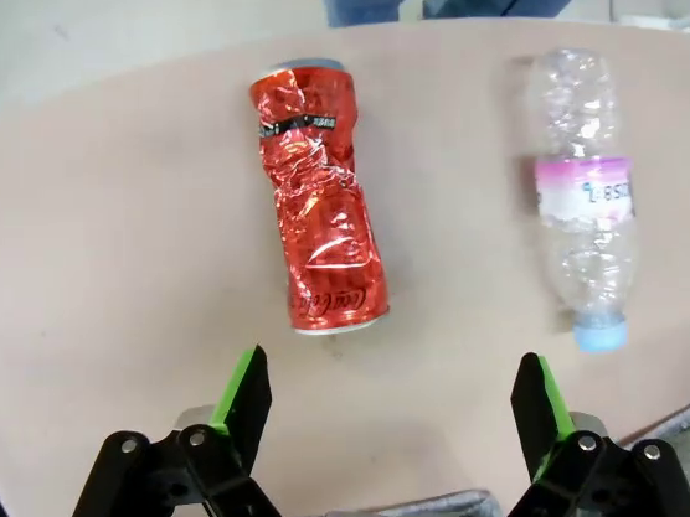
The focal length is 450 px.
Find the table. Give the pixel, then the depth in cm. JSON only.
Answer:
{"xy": [112, 260], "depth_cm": 24.3}

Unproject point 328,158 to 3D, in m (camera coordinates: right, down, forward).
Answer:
(-0.008, -0.048, 0.211)

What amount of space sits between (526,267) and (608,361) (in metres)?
0.101

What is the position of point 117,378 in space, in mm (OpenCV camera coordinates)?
(-142, 75, 249)

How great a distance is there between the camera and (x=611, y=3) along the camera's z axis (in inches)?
36.63

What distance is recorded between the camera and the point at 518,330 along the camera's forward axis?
0.266 m

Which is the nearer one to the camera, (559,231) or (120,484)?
(120,484)

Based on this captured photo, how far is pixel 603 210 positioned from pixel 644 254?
90 millimetres

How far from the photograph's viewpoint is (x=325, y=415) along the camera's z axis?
261mm

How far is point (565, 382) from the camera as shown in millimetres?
273

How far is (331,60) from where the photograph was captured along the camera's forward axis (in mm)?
237

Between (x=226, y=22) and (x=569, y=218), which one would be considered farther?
(x=226, y=22)

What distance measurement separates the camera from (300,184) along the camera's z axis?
0.691ft

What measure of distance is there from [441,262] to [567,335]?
104 mm

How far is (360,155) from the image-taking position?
24.7cm

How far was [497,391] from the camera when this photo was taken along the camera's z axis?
26.9 cm

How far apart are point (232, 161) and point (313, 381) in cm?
13.5

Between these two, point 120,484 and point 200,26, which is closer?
point 120,484
